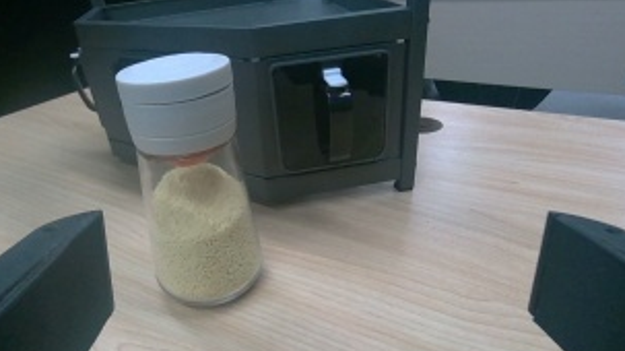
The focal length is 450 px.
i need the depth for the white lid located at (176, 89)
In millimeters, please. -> Approximately 228 mm.
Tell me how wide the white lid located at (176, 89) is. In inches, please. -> Approximately 2.3 in.
